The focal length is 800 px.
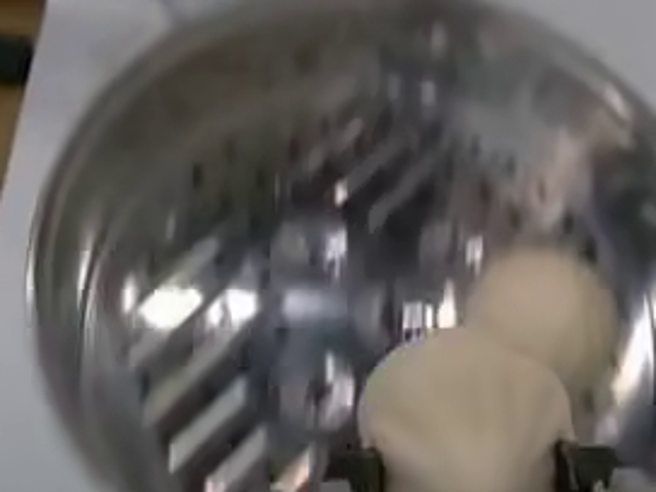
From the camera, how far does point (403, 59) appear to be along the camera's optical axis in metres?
0.427

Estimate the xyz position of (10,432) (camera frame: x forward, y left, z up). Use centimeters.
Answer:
(50.7, 19.2, -11.5)

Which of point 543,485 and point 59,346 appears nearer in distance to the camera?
point 543,485

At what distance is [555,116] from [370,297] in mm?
136

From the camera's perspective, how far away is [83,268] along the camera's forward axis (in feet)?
1.190

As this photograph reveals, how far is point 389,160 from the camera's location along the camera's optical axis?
17.11 inches

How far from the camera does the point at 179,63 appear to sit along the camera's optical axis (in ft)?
1.232

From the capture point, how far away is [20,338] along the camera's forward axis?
538 millimetres

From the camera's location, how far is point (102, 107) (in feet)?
1.158

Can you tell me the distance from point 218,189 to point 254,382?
10.5 centimetres

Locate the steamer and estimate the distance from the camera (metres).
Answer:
[160, 189], 0.410 metres

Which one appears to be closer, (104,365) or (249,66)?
(104,365)

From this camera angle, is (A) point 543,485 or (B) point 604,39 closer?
(A) point 543,485

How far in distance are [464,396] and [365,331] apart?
0.167 meters

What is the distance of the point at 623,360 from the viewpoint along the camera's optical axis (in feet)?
1.192

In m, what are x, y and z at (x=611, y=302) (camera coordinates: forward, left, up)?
(0.378, -0.140, -0.028)

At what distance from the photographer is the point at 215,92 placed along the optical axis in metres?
0.415

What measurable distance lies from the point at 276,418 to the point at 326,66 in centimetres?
18.7
